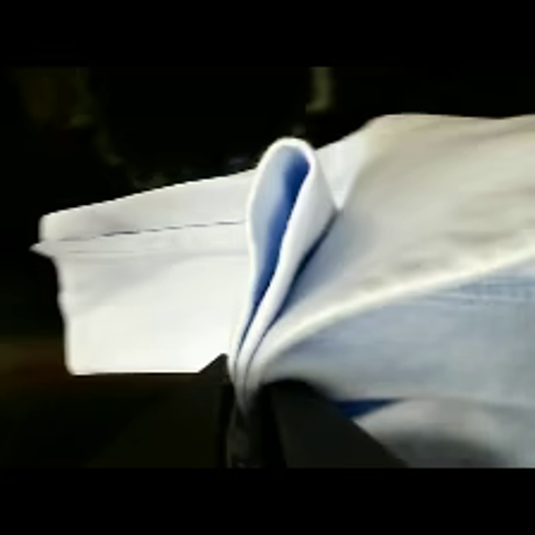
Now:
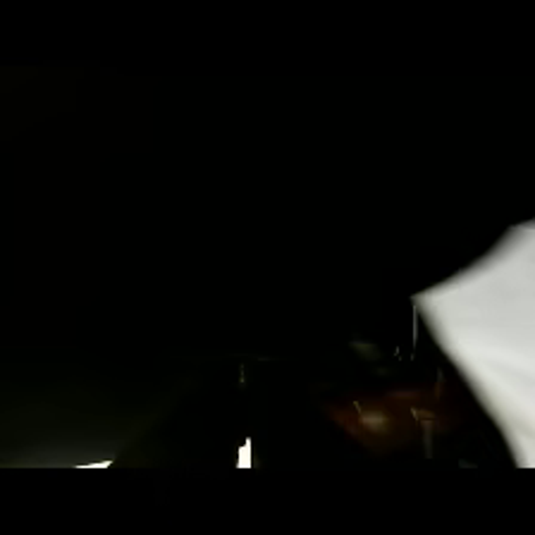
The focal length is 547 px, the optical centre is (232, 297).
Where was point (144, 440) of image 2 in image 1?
on the gripper
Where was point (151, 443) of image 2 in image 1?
on the gripper
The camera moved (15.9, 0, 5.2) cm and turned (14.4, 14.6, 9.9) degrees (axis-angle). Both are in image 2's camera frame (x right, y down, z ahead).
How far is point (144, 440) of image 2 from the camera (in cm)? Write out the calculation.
Match in image 1: it moves with the camera, so can't triangulate
Depth ≈ 13.0 cm
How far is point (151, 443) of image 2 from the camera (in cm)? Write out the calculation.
Match in image 1: it moves with the camera, so can't triangulate
Depth ≈ 12.8 cm
